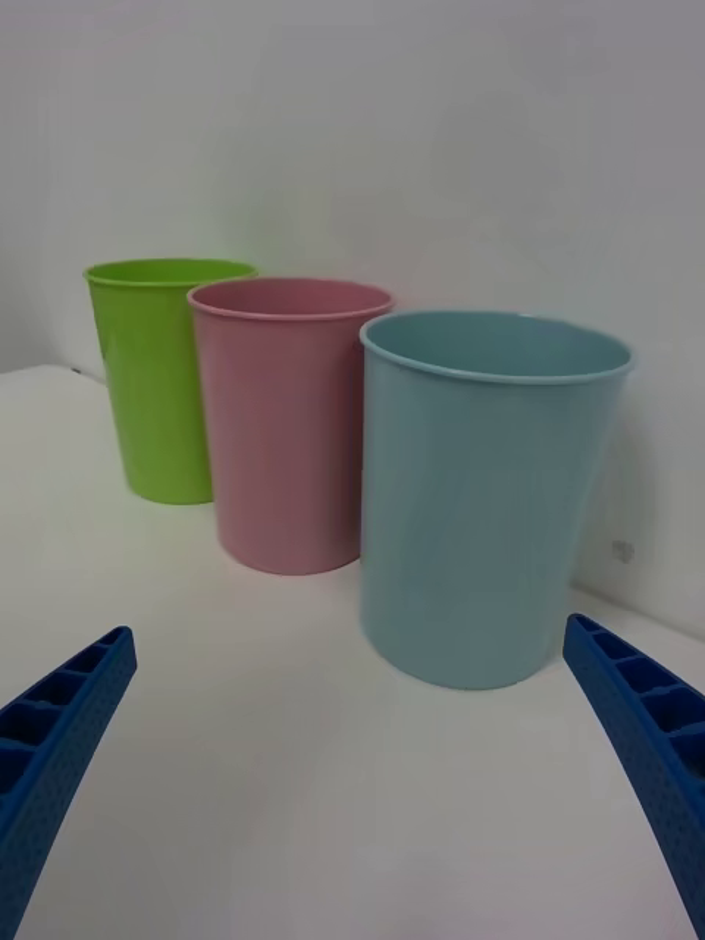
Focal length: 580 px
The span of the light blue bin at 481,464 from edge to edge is 138 mm.
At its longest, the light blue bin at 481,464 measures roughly 262 mm.
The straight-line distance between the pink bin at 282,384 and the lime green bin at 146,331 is 172 mm.
